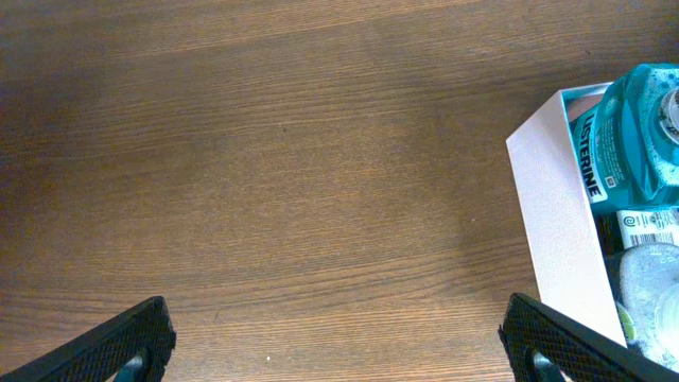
gap between jaw tips and the bottle at column 626, row 132? Tell me briefly. -> About 0.186 m.
